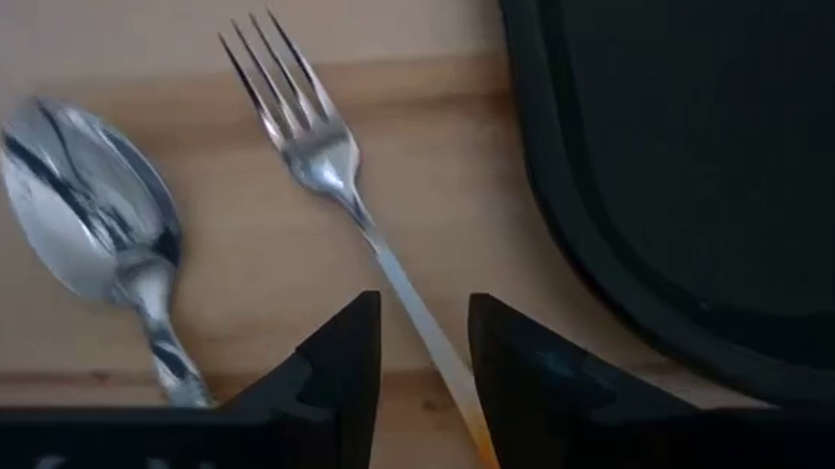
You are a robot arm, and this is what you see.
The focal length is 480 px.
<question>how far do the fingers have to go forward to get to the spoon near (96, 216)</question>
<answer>3.1 cm</answer>
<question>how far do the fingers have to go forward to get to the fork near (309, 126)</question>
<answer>5.3 cm</answer>
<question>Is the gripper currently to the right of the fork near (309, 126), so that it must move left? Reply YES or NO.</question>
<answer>YES</answer>
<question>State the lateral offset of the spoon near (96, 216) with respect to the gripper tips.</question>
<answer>Left: 9.2 cm</answer>
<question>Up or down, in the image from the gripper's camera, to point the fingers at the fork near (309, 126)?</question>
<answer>Up</answer>
